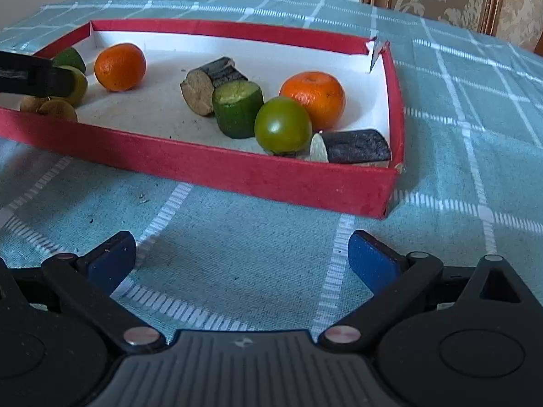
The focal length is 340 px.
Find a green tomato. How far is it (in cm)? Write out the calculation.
Pixel: (283, 125)
Opposite edges: (254, 124), (312, 128)
Size in the image = √((312 − 254)² + (128 − 124)²) = 58 px
True size ≈ 3.4 cm
Depth = focal length × true size ÷ size in the image = 340 × 3.4 ÷ 58 = 19.9 cm
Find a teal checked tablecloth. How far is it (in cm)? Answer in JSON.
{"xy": [498, 132], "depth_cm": 23.4}
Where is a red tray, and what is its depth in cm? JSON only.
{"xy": [200, 164], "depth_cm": 17.2}
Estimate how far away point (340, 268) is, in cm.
14.6
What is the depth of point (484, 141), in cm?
22.5
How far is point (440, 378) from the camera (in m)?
0.039
